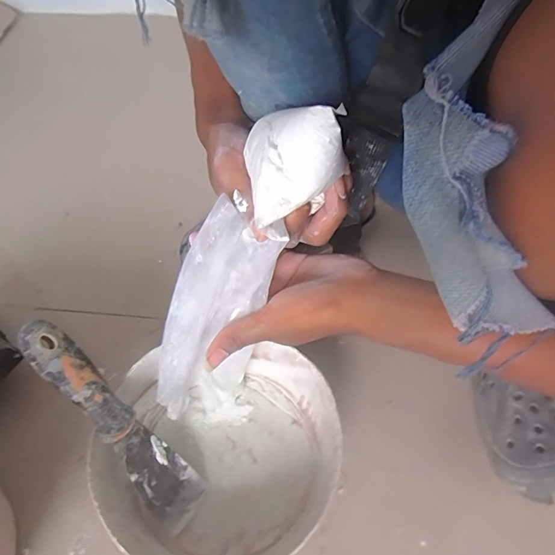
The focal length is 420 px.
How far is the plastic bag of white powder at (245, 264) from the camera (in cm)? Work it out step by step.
Edge pixels: (321, 105), (168, 415)
Real span across the view ≈ 25.9 cm
Span in pixels = √((321 - 168)² + (415 - 105)²) = 346 px
Distance from the camera = focal length · real span / span in pixels = 420 · 25.9 / 346 = 31.4 cm
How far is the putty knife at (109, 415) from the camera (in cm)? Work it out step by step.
Edge pixels: (31, 321), (191, 514)
Real span across the view ≈ 19.9 cm
Span in pixels = √((191 - 31)² + (514 - 321)²) = 251 px
Distance from the camera = focal length · real span / span in pixels = 420 · 19.9 / 251 = 33.3 cm
